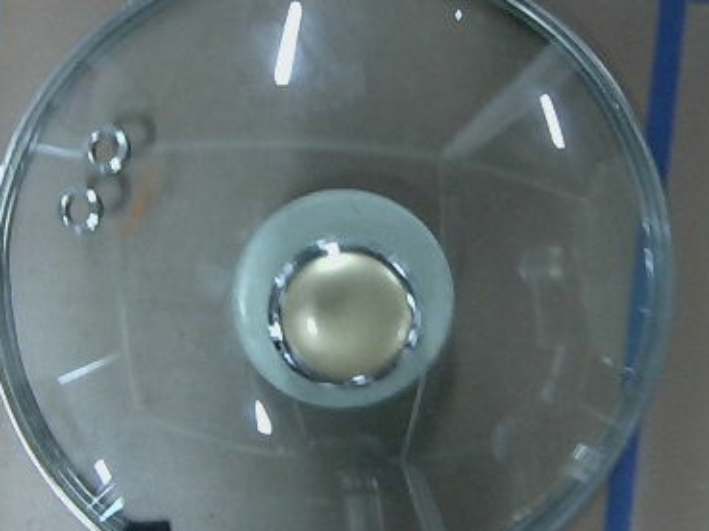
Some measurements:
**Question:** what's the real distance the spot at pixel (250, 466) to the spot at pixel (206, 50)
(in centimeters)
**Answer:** 14.6

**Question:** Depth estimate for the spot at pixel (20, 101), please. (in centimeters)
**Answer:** 29.9

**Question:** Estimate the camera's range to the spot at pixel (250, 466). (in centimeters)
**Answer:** 32.2

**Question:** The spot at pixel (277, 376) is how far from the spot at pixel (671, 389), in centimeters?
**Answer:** 15.0

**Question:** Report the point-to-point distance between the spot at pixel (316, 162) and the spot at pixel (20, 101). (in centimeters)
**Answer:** 10.1

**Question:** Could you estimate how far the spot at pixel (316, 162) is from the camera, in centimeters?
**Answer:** 30.6

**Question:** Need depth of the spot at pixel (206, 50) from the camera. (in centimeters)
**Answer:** 29.9

